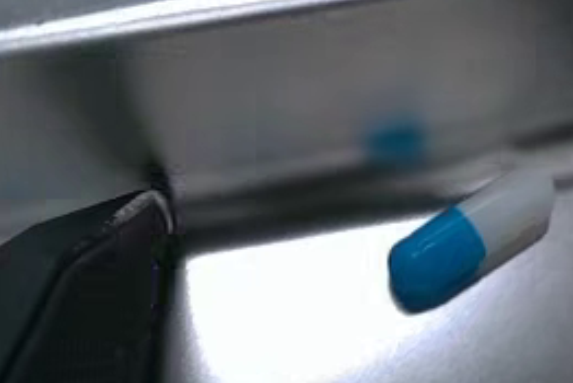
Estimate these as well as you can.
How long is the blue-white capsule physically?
2.3 centimeters
